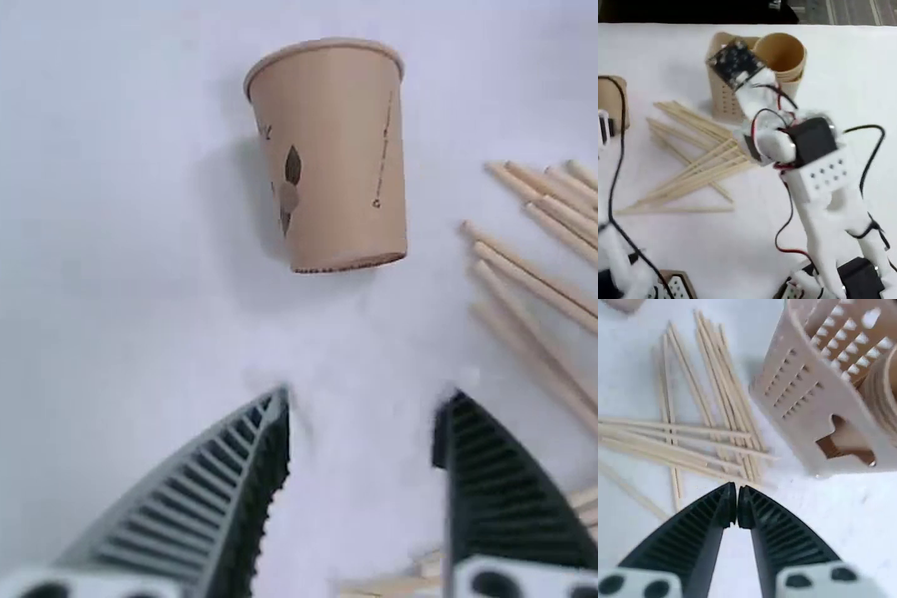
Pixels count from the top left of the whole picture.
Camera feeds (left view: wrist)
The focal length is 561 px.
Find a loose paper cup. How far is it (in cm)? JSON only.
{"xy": [332, 150], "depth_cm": 21.6}
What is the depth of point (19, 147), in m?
0.302
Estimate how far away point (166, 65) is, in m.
0.301
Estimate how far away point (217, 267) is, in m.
0.276
